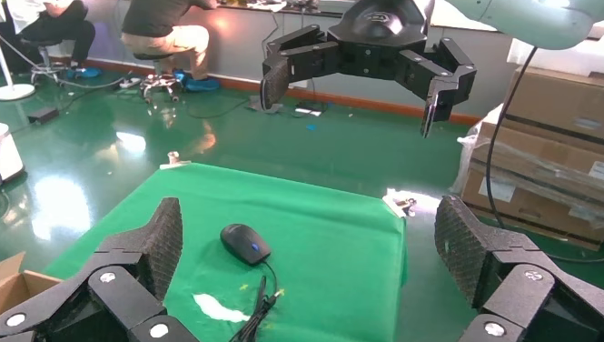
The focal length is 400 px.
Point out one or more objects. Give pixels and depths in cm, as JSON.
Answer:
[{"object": "black mouse", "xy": [246, 243], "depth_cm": 71.1}]

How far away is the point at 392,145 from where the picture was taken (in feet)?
8.902

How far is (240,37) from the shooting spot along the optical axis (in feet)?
10.545

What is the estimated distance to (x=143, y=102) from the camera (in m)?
3.149

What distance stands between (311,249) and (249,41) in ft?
9.079

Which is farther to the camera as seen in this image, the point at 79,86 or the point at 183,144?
the point at 79,86

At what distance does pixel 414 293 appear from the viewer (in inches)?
64.43

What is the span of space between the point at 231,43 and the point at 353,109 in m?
1.142

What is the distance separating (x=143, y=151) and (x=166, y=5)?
107.7 cm

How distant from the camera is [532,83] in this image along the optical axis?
167.0 centimetres

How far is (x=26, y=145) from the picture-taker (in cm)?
248.0

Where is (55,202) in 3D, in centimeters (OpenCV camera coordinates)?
(-129.3, 16.4, 200.5)

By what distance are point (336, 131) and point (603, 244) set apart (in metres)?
1.644

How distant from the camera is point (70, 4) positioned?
128.46 inches

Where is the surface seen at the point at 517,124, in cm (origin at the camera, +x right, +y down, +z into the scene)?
(93.3, -20.2, 175.7)

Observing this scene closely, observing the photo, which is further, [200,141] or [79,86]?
[79,86]

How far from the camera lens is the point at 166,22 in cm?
284.9

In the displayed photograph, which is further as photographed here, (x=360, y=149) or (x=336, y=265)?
(x=360, y=149)
